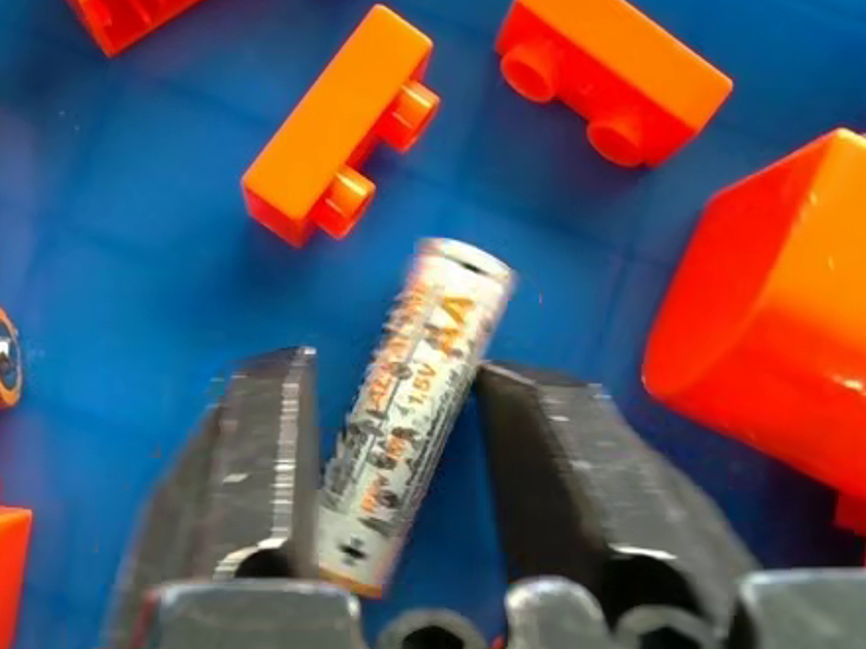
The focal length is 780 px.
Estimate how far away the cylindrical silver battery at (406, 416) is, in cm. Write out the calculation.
Physical span ≈ 1.3 cm
Edge pixels: (357, 396), (448, 434)
Span in pixels = sqrt((448 - 357)^2 + (434 - 396)^2) = 99 px
Depth = focal length * physical span / span in pixels = 780 * 1.3 / 99 = 10.2 cm
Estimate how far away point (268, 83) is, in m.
0.120
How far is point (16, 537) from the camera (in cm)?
10.4
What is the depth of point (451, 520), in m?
0.116
